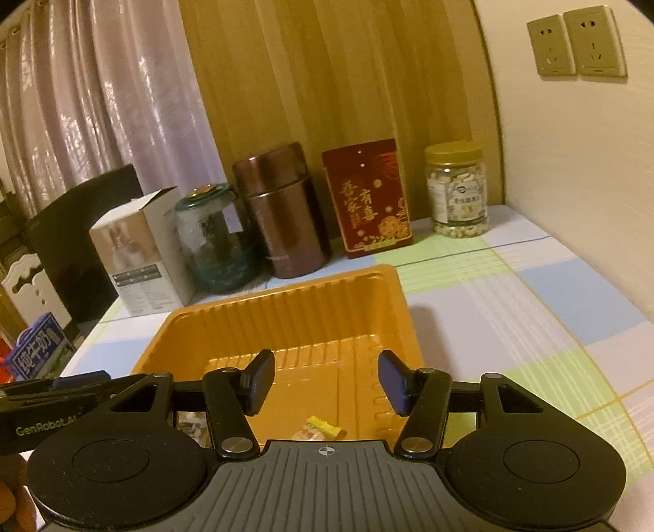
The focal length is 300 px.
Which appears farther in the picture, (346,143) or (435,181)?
(346,143)

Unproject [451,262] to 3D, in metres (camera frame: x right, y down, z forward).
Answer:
(0.171, -0.029, 0.399)

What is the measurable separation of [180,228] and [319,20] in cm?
40.7

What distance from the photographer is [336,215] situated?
1.441 feet

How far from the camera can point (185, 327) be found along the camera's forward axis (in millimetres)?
335

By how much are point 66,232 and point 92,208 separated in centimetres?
12.0

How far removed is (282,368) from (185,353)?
0.398ft

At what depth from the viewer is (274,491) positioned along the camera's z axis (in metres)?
0.04

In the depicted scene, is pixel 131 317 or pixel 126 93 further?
pixel 126 93

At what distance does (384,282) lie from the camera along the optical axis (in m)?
0.28

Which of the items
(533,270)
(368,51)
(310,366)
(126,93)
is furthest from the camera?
(126,93)

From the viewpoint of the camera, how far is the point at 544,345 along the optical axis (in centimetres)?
23.7

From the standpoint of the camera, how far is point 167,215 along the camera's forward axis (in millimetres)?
445

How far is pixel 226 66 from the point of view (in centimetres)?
39.0

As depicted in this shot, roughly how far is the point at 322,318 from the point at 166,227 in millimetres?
310

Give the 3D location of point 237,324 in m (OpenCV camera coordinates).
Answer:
(-0.100, 0.046, 0.330)

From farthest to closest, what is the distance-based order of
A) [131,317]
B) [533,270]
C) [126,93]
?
1. [126,93]
2. [131,317]
3. [533,270]

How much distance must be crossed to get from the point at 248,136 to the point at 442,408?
501 mm

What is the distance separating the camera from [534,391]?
0.20 m

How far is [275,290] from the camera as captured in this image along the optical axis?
0.32 metres

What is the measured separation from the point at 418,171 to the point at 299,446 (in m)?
0.52

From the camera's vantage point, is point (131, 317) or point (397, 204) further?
point (131, 317)

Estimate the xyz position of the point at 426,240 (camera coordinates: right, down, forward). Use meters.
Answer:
(0.158, -0.069, 0.467)
